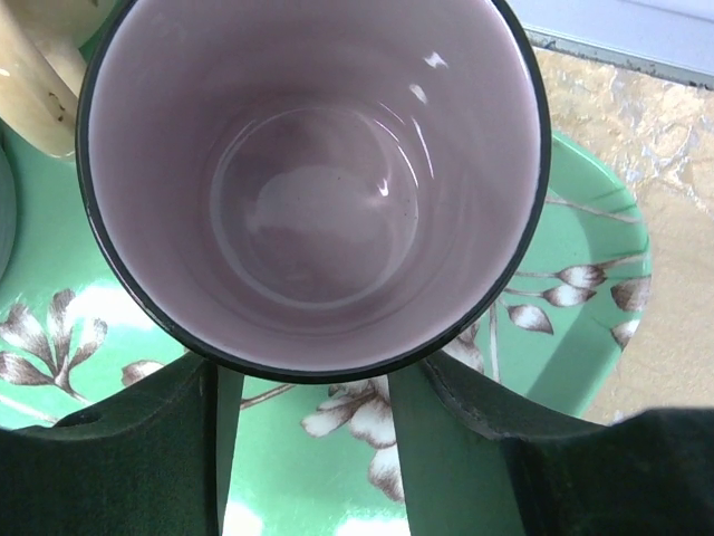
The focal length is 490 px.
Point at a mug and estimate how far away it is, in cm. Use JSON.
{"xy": [316, 134], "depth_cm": 13.2}
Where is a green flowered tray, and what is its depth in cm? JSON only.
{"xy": [63, 343], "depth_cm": 17.5}
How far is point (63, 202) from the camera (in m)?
0.175
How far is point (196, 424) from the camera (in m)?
0.089
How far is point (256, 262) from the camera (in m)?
0.132
